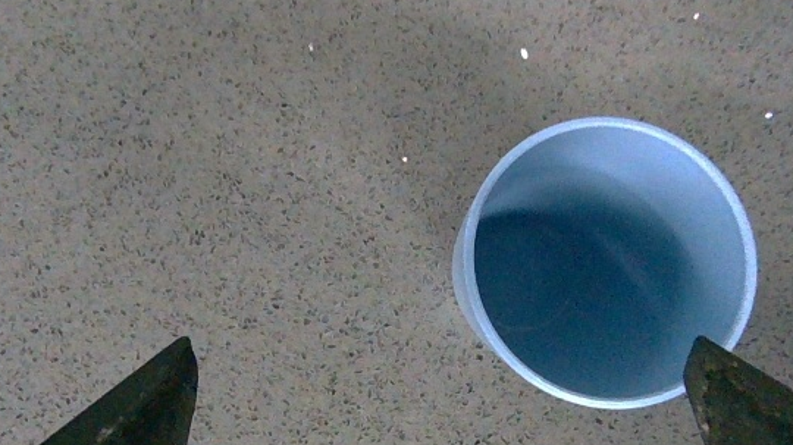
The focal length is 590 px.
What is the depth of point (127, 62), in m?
0.27
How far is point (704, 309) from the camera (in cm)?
16.7
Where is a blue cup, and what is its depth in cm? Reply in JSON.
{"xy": [604, 253], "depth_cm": 23.9}
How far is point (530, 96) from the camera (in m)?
0.27
